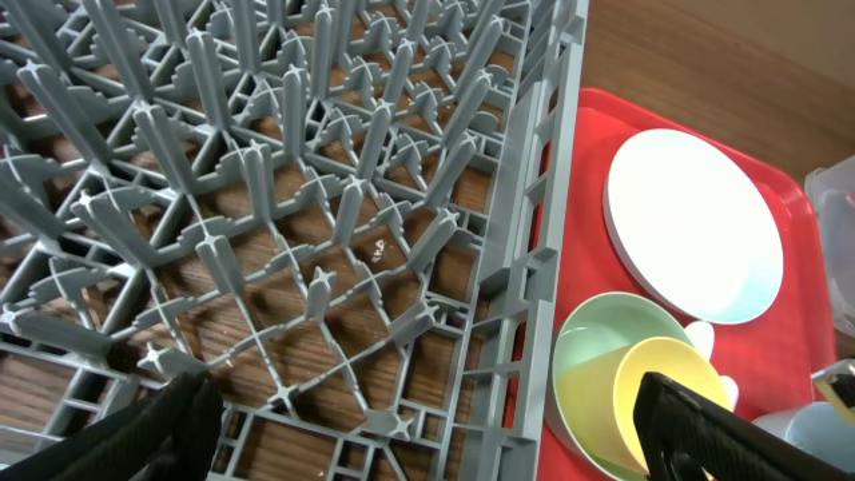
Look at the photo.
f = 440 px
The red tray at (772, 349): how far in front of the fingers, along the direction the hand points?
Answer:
22.5cm.
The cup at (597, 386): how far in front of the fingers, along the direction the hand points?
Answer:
10.8cm.
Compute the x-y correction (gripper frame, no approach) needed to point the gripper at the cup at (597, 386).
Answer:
Right: 9.4cm / down: 10.4cm.
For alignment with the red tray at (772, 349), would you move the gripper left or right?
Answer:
Right.
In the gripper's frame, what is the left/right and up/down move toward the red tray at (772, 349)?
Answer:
Right: 30.1cm / down: 17.7cm.
